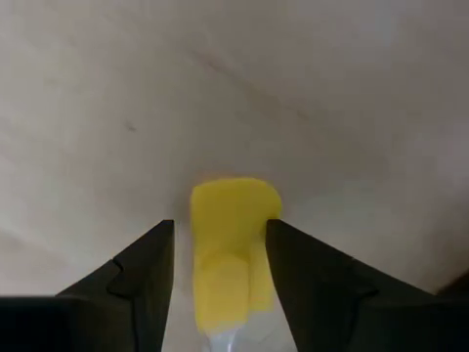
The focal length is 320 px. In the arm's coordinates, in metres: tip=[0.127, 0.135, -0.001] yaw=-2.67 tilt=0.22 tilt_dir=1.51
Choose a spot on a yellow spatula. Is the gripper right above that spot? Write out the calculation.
Yellow spatula: at (232, 234)
Where the gripper would land: (219, 228)
Gap right in the picture: about 0.004 m
Gap up in the picture: about -0.002 m
Picture right, in the arm's axes = (cos(yaw), sin(yaw)) = (cos(-2.67), sin(-2.67)) = (-0.891, -0.454)
Picture up, in the arm's axes = (-sin(yaw), cos(yaw)) = (0.454, -0.891)
Move = gap right * picture right + gap up * picture up = 0.004 * (-0.891, -0.454) + (-0.002) * (0.454, -0.891) = (-0.004, 0.000) m
New position = tip + move = (0.127, 0.135) + (-0.004, 0.000) = (0.123, 0.135) m
Length of the move = sqrt((-0.004)^2 + 0.000^2) = 0.004 m
Lined up (within 0.02 m)? 0.004 < 0.02, so yes
